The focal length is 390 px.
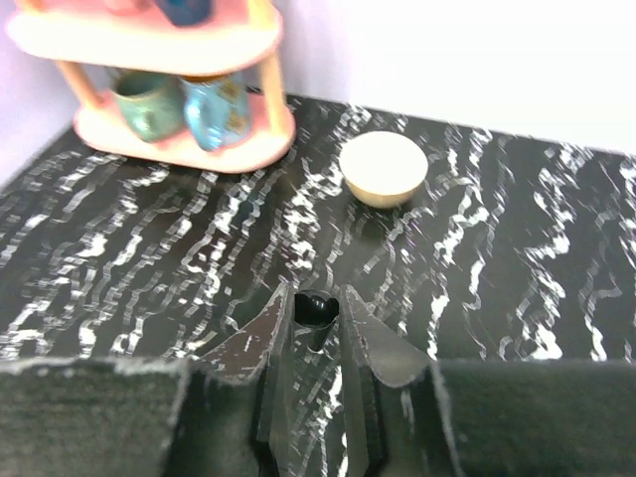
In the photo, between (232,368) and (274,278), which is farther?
(274,278)

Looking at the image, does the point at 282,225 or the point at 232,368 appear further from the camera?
the point at 282,225

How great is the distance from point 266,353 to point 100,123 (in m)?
0.73

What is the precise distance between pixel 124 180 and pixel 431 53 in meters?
0.52

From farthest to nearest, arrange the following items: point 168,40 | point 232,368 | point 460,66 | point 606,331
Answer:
point 460,66 > point 168,40 > point 606,331 > point 232,368

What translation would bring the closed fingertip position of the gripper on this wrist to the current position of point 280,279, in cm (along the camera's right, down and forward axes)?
(-5.2, 2.9, 36.1)

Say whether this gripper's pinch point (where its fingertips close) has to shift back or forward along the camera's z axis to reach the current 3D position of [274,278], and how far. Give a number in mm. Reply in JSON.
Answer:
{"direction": "forward", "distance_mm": 363}

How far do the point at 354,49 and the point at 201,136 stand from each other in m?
0.28

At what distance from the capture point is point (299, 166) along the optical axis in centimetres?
62.6

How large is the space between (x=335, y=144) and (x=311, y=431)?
438 millimetres

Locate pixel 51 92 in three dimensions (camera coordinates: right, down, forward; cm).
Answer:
(-50.6, -28.0, 71.9)

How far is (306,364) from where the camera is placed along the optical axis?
1.460 feet

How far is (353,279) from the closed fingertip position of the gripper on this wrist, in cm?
35.9

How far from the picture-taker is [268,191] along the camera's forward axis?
600 millimetres

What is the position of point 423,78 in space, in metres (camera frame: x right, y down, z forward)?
(0.163, -0.263, 0.618)

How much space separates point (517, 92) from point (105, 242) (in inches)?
25.63

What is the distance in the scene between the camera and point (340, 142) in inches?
25.68

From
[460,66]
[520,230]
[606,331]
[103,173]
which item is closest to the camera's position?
[606,331]

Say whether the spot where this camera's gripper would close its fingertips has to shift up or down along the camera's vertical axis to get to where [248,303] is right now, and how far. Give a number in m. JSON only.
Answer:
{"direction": "down", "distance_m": 0.058}

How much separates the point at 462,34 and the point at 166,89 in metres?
0.44

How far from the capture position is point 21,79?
66.5 cm

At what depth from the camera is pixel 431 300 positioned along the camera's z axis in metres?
0.48

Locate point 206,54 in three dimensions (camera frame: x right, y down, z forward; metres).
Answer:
(-0.142, -0.231, 0.474)

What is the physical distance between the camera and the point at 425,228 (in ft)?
1.78

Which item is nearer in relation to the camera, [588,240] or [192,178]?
[588,240]

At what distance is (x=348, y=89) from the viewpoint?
0.69 metres

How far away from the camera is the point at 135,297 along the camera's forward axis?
1.667 feet
